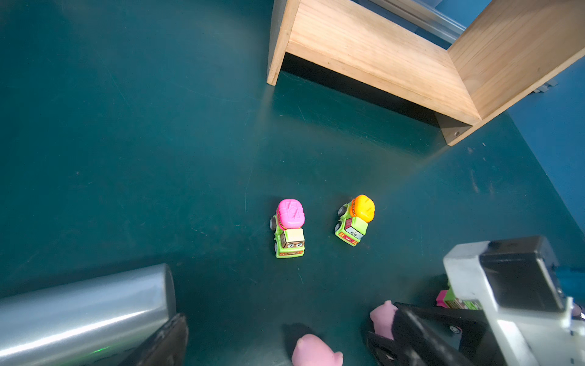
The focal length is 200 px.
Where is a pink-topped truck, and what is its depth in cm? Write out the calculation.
Pixel: (289, 228)
Edge pixels: (287, 199), (287, 257)
Apparent size = 257 - 199 = 58 px
Real size ~ 5.5 cm
Depth = focal length * real size / apparent size = 200 * 5.5 / 58 = 19.0 cm
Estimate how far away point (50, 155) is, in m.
0.179
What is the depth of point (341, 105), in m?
0.352
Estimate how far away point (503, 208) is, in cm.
40.4
